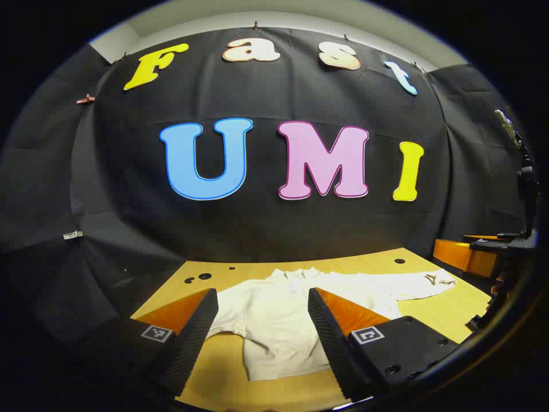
Input: I'm trying to tell which is farther from the camera, pixel (x=272, y=256) or the white long-sleeved garment at (x=271, y=325).
Output: Pixel (x=272, y=256).
Input: For pixel (x=390, y=183) and pixel (x=357, y=290), which is farther from the camera?
Output: Pixel (x=390, y=183).
Input: Is pixel (x=287, y=253) more in the foreground than pixel (x=377, y=329)? Reply YES or NO.
Output: NO.
Input: What is the depth value of pixel (x=401, y=184)? Use cm. No need to be exact.
Output: 65 cm.
Input: Would you say pixel (x=302, y=197) sits under 40 cm away from the camera? Reply YES or NO.
Output: NO.
Input: Distance, pixel (x=287, y=253) to the white long-sleeved garment at (x=271, y=325)? Use cm. No need to be exact.
Output: 39 cm.
Input: Judging from the image, how far is pixel (x=390, y=183) from pixel (x=357, y=290)? Use cm. No need to be exact.
Output: 49 cm.
